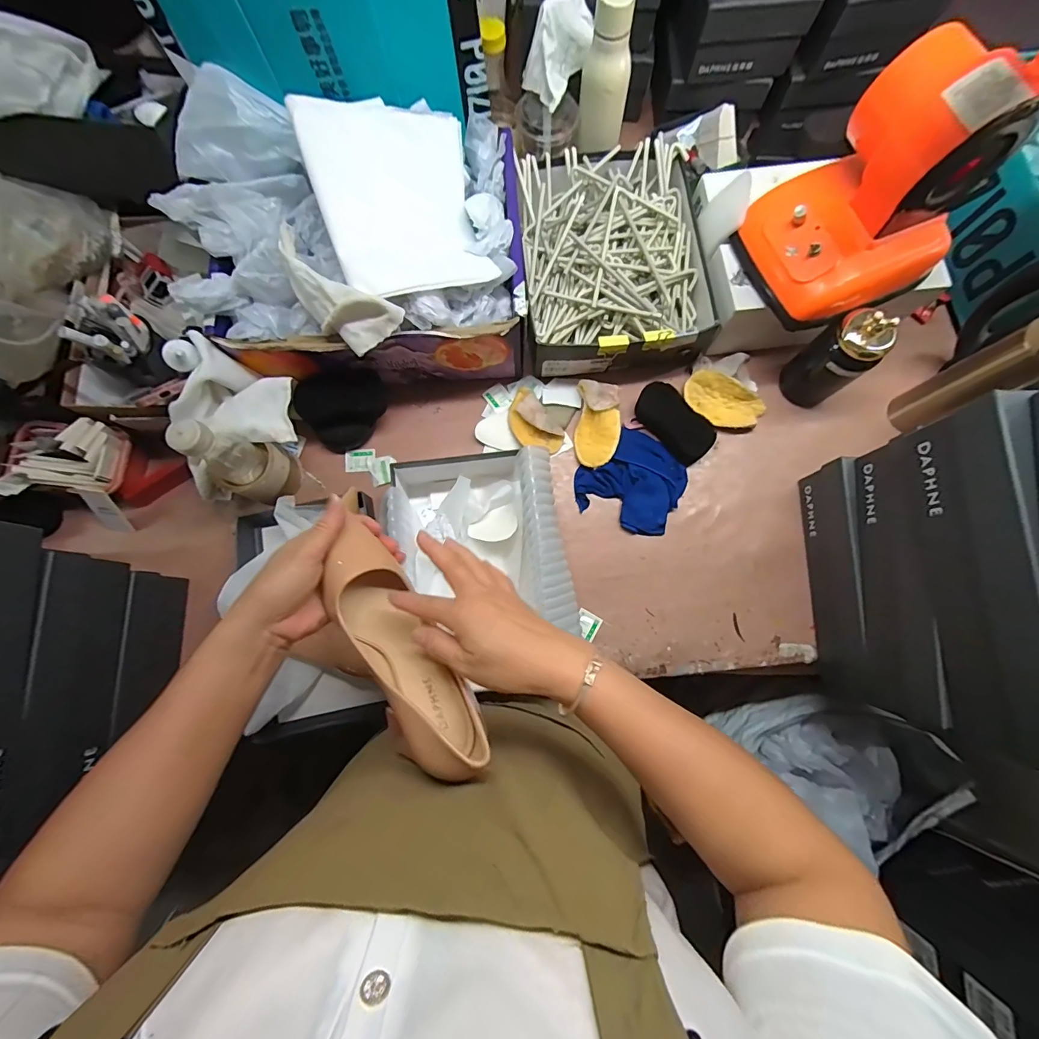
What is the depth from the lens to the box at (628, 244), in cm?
66.6
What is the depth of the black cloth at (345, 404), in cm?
65.8
